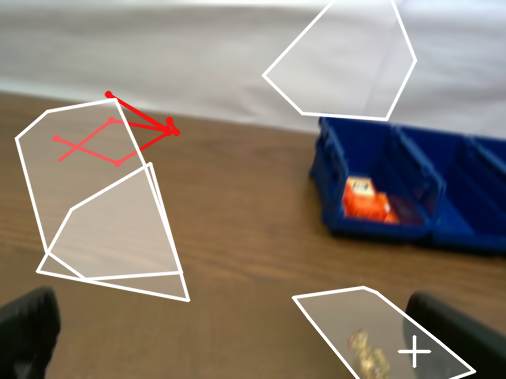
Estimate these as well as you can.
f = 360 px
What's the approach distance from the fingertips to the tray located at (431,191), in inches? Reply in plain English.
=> 10.1 inches ahead.
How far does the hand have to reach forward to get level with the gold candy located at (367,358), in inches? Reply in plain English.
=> Roughly 4.3 inches ahead of the tips.
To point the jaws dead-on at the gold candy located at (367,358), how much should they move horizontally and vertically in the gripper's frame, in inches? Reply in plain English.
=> 3.8 inches to the right and 6.2 inches down should do it.
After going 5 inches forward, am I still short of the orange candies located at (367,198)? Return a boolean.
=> true
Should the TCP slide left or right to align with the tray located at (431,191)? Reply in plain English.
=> Pretty sure it's right.
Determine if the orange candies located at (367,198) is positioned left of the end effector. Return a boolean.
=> false
